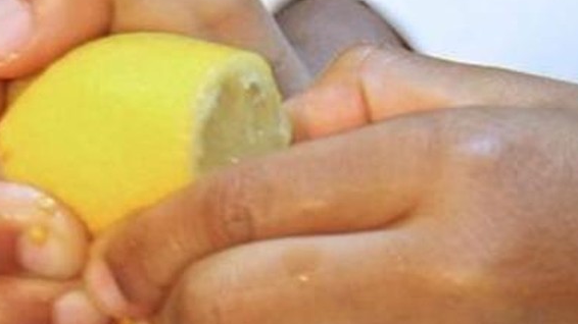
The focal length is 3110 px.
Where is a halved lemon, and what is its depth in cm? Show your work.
Position in the image: (138, 126)
Edges: (13, 178), (268, 70)
Span in pixels = √((268 − 13)² + (178 − 70)²) = 277 px
Real span ≈ 5.3 cm
Distance from the camera = focal length × real span ÷ span in pixels = 3110 × 5.3 ÷ 277 = 59.5 cm
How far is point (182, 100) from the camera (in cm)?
58.6
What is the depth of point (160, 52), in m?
0.602
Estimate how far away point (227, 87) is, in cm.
59.4
